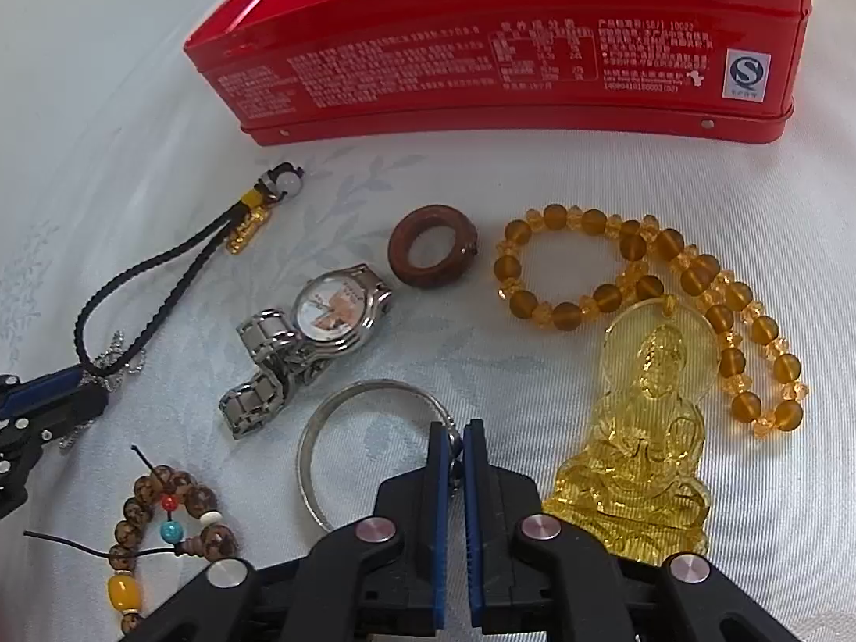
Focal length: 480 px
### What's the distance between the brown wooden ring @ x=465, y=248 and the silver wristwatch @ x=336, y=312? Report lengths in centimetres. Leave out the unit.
4.5

